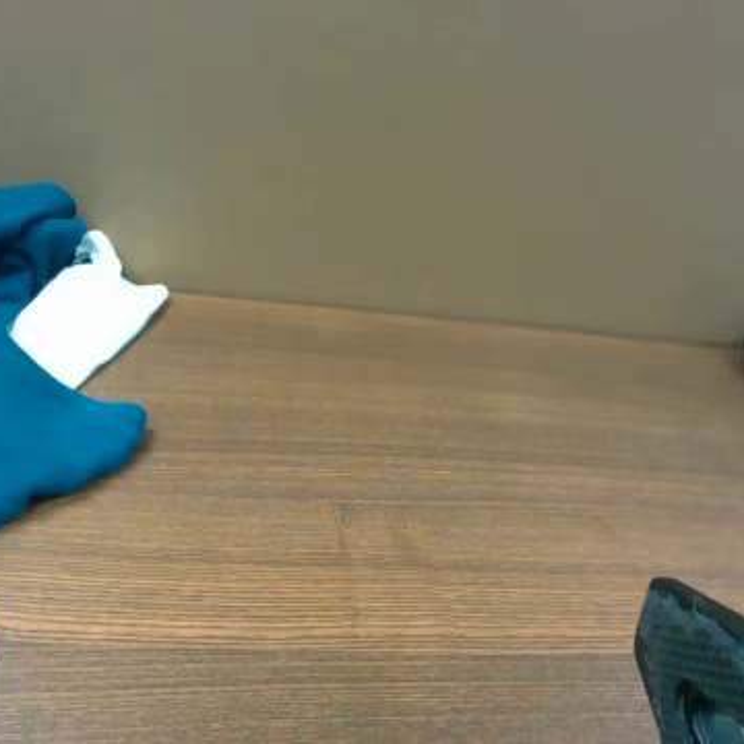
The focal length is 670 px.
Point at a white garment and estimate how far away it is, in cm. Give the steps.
Location: (85, 317)
Edge pixels: (51, 282), (123, 344)
Apparent size = sqrt((123 - 51)**2 + (344 - 282)**2) = 95 px
Actual size ~ 7.3 cm
Distance = focal length * actual size / apparent size = 670 * 7.3 / 95 = 51.5 cm
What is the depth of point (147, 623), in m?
0.296
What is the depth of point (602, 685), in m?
0.306
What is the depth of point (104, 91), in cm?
51.7
